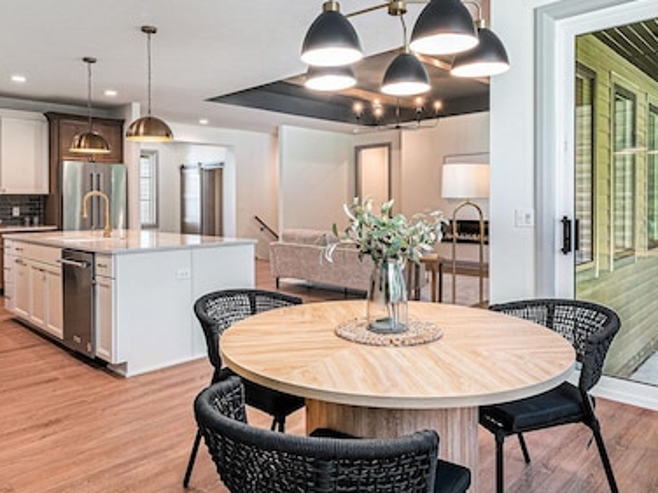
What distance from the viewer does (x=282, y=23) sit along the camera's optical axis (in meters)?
4.02

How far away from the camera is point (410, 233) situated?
1811 mm

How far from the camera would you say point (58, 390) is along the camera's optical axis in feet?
11.2

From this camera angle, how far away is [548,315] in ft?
8.03

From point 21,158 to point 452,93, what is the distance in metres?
6.23

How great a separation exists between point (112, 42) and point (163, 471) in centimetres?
359

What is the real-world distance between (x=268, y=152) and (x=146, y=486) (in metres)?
8.26

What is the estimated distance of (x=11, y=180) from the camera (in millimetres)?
6660

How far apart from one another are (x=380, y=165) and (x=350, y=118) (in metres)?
1.19

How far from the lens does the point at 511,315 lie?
232 centimetres

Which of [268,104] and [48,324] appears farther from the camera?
[268,104]

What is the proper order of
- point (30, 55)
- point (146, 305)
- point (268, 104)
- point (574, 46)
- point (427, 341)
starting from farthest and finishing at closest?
point (268, 104)
point (30, 55)
point (146, 305)
point (574, 46)
point (427, 341)

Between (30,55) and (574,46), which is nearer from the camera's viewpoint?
(574,46)

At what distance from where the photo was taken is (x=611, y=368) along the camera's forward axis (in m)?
3.24

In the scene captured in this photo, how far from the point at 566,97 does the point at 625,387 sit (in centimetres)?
171

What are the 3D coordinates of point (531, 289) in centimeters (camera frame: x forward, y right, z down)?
(328, 120, 25)

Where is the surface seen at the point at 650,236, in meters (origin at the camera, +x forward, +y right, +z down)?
(3.11, 1.81, -0.06)

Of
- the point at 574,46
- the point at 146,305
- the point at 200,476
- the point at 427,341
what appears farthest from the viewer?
the point at 146,305

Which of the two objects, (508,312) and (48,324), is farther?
(48,324)

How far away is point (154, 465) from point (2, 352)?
249 centimetres

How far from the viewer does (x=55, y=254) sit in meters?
4.20

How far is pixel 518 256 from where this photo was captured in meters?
3.31

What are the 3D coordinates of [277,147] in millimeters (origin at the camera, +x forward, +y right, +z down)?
(9857, -975, -1856)
